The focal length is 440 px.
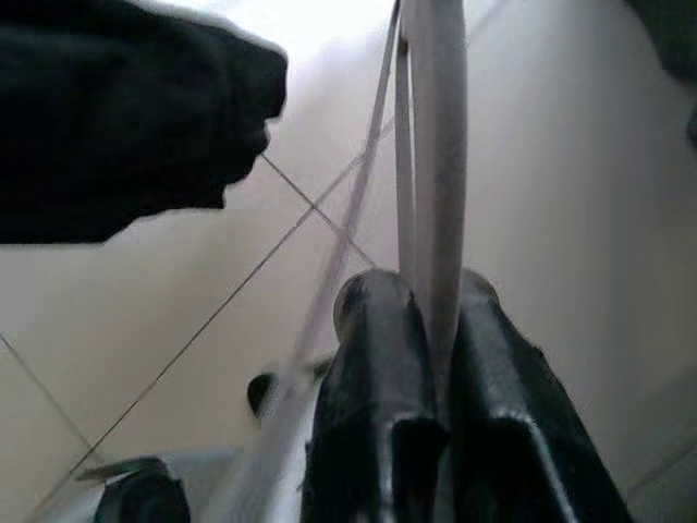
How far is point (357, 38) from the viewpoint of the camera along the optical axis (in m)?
0.632

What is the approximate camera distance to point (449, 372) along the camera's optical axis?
68 mm

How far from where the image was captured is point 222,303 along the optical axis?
67.4cm

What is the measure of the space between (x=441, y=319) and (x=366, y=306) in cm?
1.2

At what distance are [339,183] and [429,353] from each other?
59.8 centimetres

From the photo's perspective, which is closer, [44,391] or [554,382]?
[554,382]

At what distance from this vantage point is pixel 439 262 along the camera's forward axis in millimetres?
66

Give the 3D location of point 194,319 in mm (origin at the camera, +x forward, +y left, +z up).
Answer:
(677, 236, -100)

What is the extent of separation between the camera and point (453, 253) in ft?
0.217

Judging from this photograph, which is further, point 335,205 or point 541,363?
point 335,205

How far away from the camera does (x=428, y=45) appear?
6.3 centimetres

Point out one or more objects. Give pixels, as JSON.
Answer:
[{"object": "thin pale wire hanger", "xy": [435, 141]}]

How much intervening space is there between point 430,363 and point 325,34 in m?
0.664

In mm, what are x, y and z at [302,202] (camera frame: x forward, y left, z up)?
(660, 69, 78)

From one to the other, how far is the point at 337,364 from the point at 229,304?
0.637 meters

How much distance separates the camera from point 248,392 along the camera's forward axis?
67.0 centimetres

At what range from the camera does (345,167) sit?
649 millimetres
